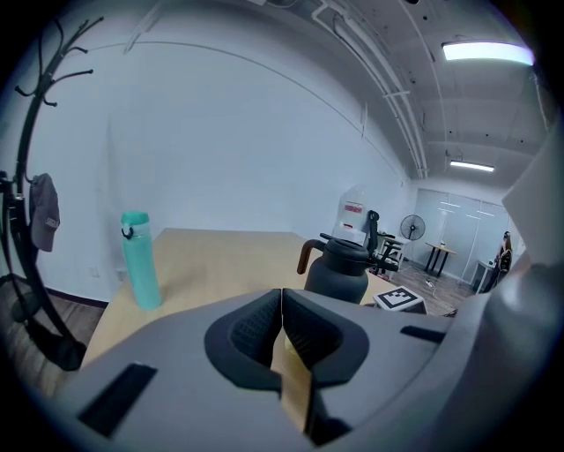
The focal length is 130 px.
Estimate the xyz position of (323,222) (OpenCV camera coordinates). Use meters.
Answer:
(0.471, -0.024, 1.482)

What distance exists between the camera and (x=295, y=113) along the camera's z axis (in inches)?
38.82

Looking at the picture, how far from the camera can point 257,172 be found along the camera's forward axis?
0.988 metres

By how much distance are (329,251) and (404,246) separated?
2.653m

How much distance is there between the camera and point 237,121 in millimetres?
805

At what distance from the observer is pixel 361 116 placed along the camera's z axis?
4.547 feet

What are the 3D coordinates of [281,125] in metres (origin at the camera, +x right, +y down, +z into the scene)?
(-0.008, -0.821, 0.965)

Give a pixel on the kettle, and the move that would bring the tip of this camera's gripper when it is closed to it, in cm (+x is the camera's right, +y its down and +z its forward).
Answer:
(339, 269), offset (11.5, 4.4, 15.5)

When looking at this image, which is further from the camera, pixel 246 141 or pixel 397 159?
pixel 397 159

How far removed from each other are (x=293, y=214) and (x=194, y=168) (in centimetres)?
90.4

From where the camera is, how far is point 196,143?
72.2cm

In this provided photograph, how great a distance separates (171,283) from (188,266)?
123 mm

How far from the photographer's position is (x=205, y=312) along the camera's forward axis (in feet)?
0.216

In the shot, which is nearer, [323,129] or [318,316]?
[318,316]

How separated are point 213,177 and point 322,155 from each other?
1.043 metres

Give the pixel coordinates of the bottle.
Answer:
[140, 259]

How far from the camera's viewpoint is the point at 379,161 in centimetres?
177.3

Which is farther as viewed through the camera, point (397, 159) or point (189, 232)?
point (397, 159)

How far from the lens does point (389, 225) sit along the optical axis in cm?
247.9
